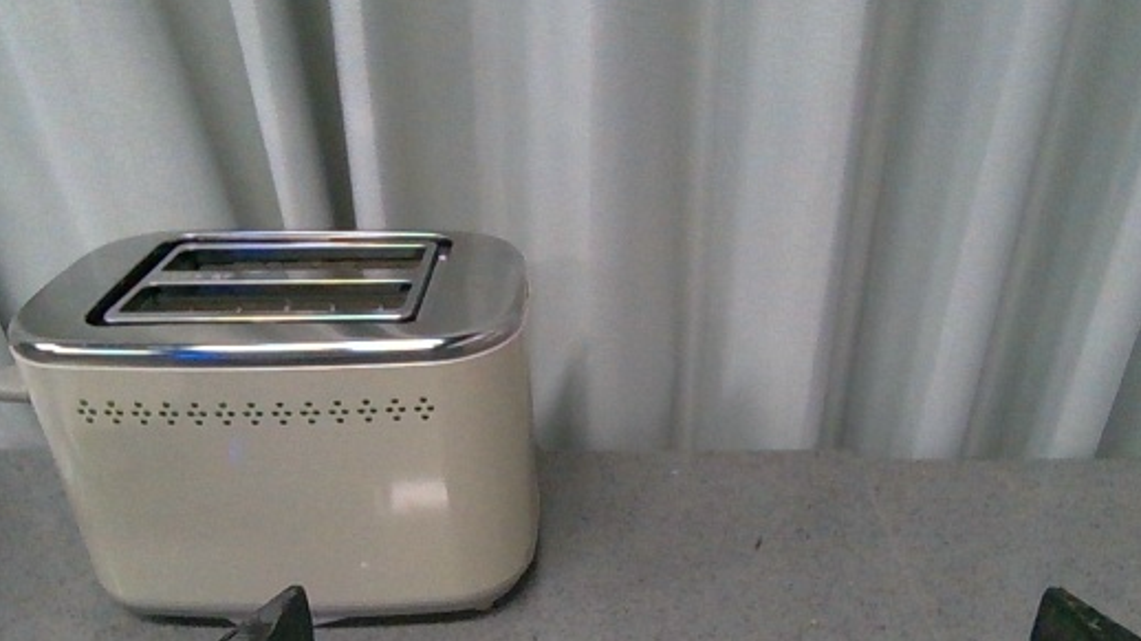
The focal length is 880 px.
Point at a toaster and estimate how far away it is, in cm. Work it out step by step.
Position in the image: (276, 408)
Endpoints: (47, 434), (532, 419)
Span in pixels = √((532 - 47)² + (434 - 419)²) = 485 px
True span ≈ 23.7 cm
Distance from the camera = focal length × true span / span in pixels = 880 × 23.7 / 485 = 43.0 cm
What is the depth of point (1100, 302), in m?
0.596
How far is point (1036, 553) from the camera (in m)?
0.549
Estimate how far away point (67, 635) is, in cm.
49.4
